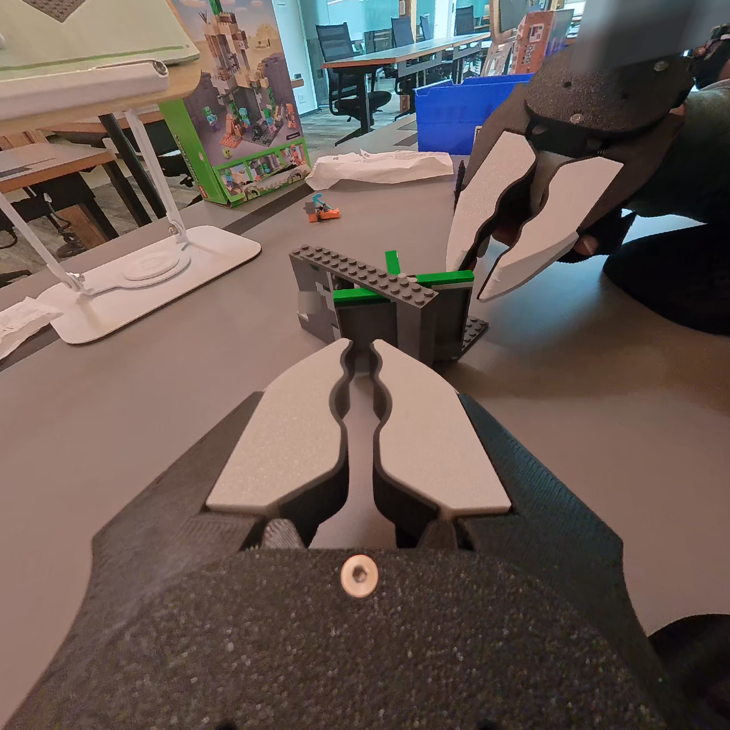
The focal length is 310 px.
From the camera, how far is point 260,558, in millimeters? 51 millimeters
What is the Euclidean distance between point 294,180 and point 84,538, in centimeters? 60 centimeters
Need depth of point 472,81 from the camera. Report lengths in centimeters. 67 centimeters
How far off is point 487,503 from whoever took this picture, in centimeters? 6 centimeters
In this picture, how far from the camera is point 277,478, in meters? 0.07 meters
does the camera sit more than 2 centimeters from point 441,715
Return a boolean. true
